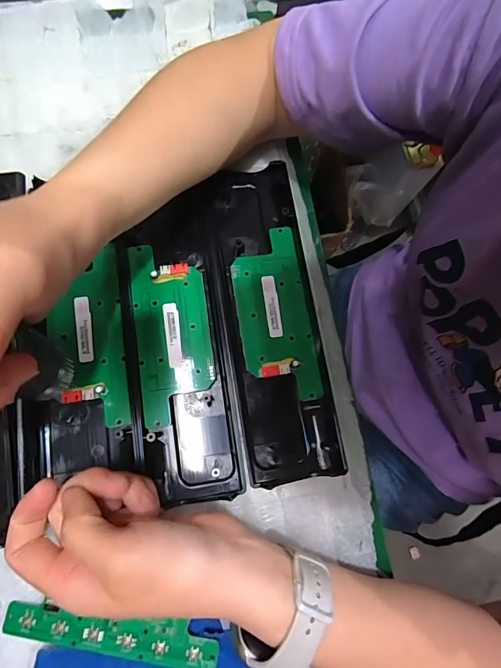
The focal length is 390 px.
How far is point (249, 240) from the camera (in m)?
0.290
